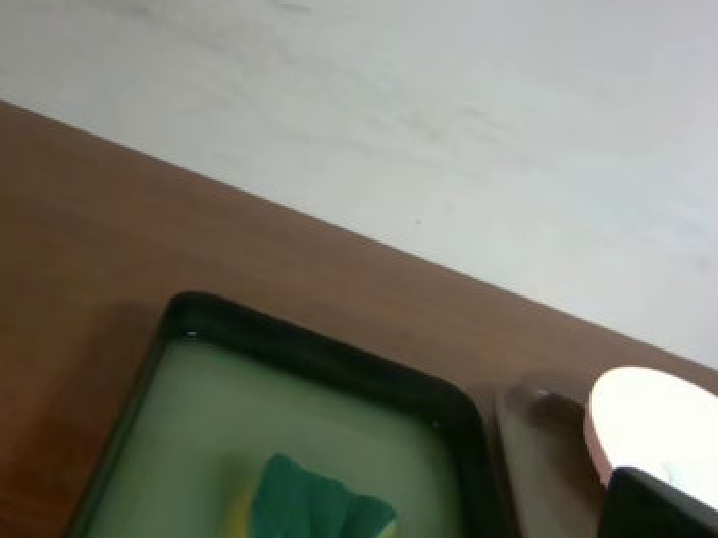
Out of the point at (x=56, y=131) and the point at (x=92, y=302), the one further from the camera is the point at (x=56, y=131).
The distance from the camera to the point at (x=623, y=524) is 0.095 m.
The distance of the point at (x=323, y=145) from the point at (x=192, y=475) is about 0.366 m.
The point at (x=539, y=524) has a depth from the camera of 0.394 m.
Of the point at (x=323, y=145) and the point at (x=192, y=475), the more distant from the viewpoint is the point at (x=323, y=145).
